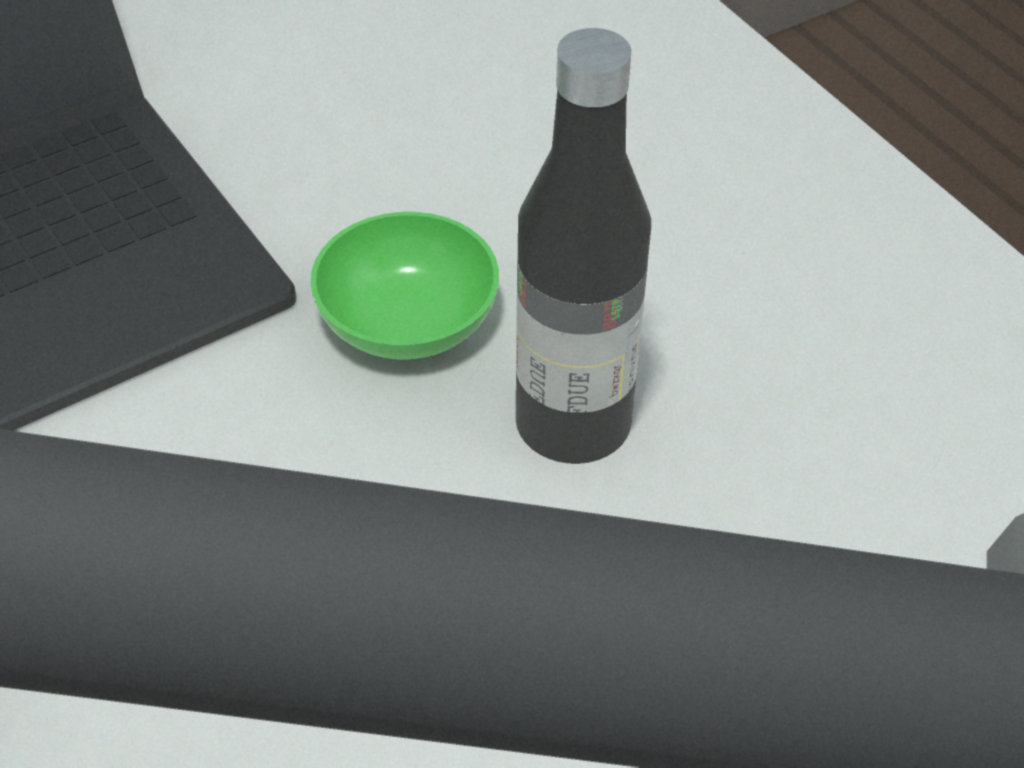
Estimate the bowl's real width, not how big it looks in the image. (in centimetres) A rough figure will do. Spell it out. Ten centimetres
Estimate the bottle's real width, not how big it looks in the image. (in centimetres) A rough figure will do. Spell it out. Six centimetres
Say which is nearer to the lens: the bottle or the bowl. The bottle
